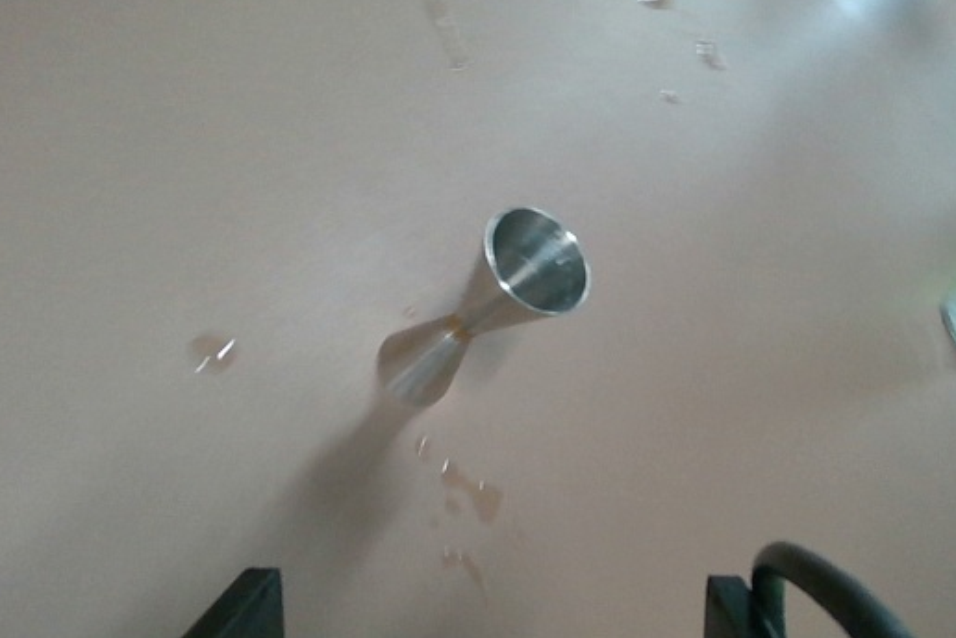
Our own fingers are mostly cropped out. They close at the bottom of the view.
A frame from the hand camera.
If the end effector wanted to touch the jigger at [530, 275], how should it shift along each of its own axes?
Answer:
0.7 cm right, 7.6 cm up, 14.2 cm forward.
